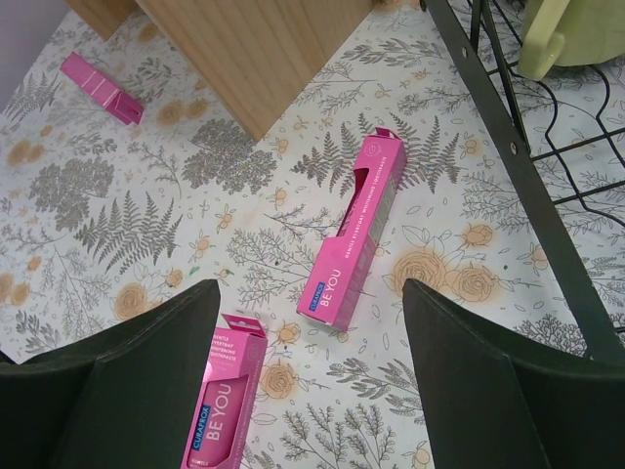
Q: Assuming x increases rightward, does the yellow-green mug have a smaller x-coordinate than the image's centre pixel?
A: no
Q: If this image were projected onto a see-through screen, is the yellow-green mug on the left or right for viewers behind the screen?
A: left
